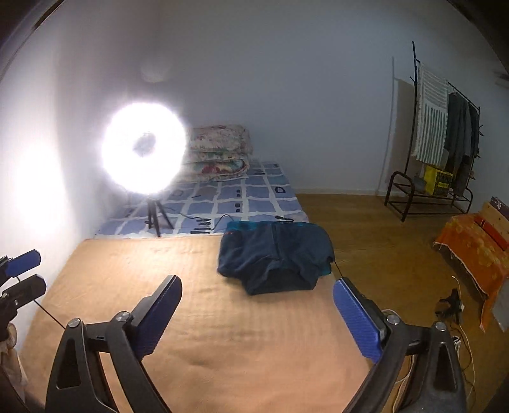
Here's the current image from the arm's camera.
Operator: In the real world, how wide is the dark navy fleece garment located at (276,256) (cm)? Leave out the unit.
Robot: 31.5
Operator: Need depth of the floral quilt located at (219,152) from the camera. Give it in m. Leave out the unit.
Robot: 1.131
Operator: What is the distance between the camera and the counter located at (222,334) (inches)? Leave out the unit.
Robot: 15.0
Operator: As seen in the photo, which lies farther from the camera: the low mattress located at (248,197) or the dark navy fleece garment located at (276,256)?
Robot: low mattress
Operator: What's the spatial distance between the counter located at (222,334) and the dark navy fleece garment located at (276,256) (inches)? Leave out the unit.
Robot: 9.2
